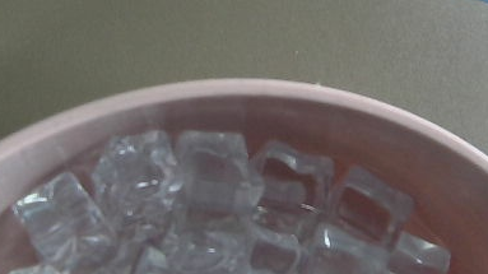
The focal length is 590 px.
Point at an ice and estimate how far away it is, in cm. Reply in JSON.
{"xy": [297, 177], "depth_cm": 18.3}
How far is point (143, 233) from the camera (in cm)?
17.1
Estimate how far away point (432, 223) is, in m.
0.18
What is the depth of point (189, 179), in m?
0.17
